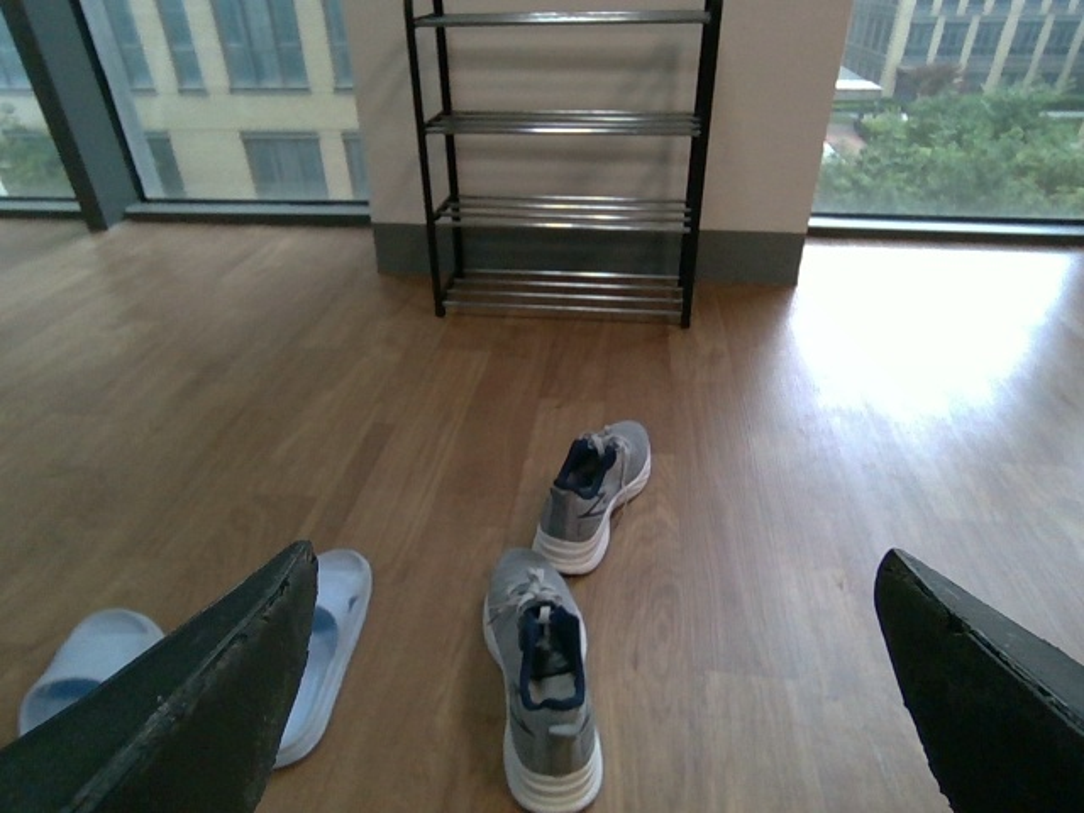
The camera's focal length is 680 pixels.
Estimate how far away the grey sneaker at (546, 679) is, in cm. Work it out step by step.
True span ≈ 6.5 cm
Edges: (505, 686), (584, 674)
Apparent span = √((584 − 505)² + (686 − 674)²) = 80 px
Distance = focal length × true span / apparent span = 680 × 6.5 / 80 = 55.2 cm
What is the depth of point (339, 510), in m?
0.863
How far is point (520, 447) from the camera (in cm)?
96.9
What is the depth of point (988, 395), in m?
1.078
